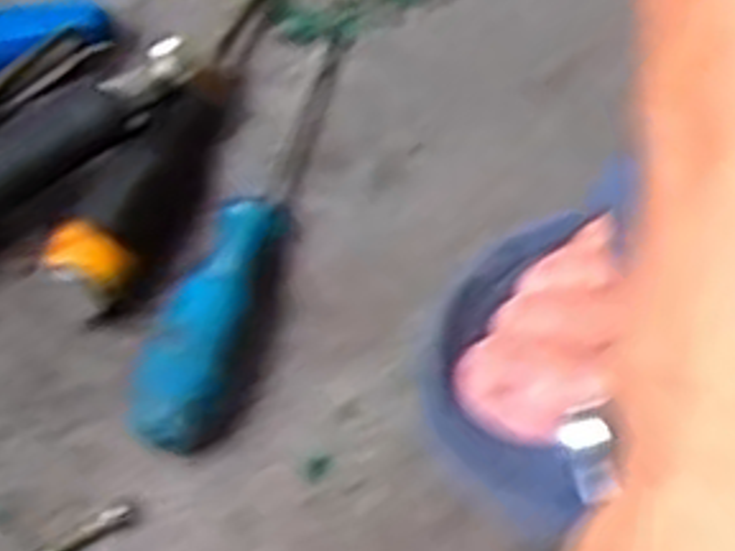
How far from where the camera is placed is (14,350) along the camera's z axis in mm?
488

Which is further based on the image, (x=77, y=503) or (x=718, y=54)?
(x=77, y=503)

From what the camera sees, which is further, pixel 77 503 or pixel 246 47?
pixel 246 47

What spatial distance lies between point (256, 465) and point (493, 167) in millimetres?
146

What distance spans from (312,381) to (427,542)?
0.068m

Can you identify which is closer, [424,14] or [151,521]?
[151,521]

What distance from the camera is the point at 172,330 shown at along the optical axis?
45.5 centimetres

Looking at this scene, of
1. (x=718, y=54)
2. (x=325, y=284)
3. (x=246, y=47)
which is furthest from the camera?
(x=246, y=47)

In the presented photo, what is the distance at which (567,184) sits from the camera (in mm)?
525

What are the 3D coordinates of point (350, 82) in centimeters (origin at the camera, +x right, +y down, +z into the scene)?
(-0.6, -7.3, 56.3)

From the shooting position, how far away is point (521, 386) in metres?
0.437

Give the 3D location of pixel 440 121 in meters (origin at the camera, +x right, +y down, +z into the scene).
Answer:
(0.027, -0.057, 0.553)

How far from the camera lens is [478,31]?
587 mm

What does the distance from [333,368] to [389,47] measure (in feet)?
0.504

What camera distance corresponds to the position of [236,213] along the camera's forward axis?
0.494 meters

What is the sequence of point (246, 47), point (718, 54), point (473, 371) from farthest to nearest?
point (246, 47), point (473, 371), point (718, 54)

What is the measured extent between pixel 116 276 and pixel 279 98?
114 millimetres

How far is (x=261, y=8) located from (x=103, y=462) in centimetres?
20.9

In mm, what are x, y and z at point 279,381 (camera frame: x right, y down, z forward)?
(-28, 34, 479)

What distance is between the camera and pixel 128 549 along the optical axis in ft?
1.444

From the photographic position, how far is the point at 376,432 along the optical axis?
466 mm

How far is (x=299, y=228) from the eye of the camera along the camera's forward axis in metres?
0.512

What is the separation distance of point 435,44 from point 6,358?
0.682 ft
